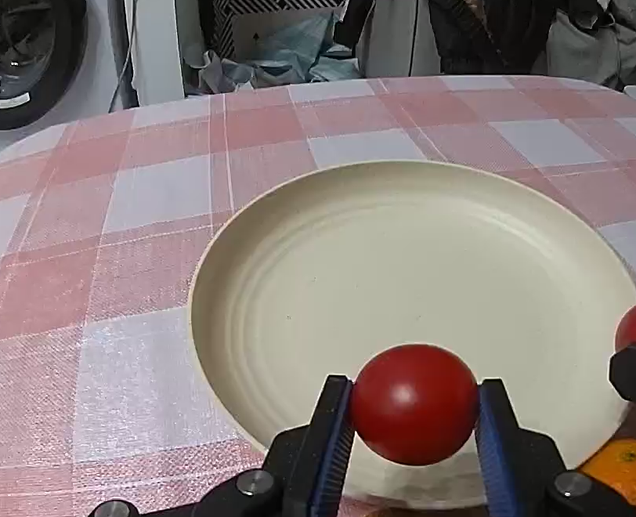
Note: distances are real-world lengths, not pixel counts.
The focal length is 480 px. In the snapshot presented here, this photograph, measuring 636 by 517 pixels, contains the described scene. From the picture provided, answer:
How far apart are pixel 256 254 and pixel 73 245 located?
126 mm

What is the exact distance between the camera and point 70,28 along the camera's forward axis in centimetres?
89.3

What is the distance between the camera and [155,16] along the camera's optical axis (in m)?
0.994

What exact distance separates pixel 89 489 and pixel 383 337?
0.139m

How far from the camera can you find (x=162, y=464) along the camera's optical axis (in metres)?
0.166

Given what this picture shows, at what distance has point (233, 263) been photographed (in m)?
0.223

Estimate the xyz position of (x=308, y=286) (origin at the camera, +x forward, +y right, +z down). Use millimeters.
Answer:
(225, -4, 13)

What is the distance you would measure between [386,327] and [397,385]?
0.105 m

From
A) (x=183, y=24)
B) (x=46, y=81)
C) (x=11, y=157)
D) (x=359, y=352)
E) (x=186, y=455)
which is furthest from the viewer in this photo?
(x=183, y=24)

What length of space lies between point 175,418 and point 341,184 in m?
0.149

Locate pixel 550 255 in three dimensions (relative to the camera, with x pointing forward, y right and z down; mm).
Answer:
(226, 118, -2)

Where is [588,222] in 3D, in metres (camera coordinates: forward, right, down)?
(0.263, 0.165, -0.023)

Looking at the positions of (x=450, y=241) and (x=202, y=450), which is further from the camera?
(x=450, y=241)

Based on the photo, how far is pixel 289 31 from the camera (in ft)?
4.911

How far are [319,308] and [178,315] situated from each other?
6.9 centimetres

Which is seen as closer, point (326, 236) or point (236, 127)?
point (326, 236)

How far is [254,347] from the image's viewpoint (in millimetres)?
201

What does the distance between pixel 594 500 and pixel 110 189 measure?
326 mm

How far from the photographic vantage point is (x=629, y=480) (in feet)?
0.371

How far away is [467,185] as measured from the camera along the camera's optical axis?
0.257 m

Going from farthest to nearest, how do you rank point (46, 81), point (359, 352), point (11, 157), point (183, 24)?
point (183, 24), point (46, 81), point (11, 157), point (359, 352)

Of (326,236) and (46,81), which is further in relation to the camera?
(46,81)

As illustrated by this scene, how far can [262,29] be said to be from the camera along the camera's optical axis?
1.496 metres
